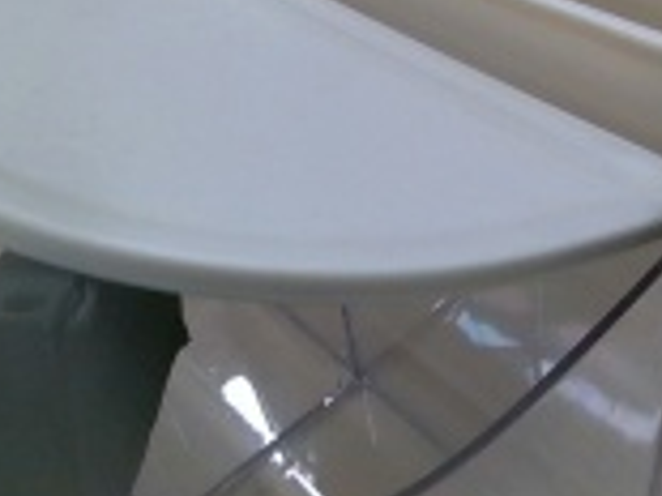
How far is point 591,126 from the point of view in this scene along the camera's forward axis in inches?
5.06

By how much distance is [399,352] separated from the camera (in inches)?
10.18

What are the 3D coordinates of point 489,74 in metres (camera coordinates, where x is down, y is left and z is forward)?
(-0.028, -0.025, 0.145)

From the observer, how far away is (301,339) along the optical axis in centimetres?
26.9

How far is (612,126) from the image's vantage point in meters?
0.132

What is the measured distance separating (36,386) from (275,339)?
198mm

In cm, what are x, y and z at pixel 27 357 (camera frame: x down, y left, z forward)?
(0.8, 2.3, 7.3)

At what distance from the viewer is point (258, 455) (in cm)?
24.5

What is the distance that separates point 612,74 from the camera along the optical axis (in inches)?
4.77

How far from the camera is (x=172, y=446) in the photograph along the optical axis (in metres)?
0.252

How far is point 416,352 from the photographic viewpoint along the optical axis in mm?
258

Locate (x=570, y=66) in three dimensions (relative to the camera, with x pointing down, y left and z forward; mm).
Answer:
(-26, -34, 129)

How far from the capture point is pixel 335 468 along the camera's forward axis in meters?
0.239
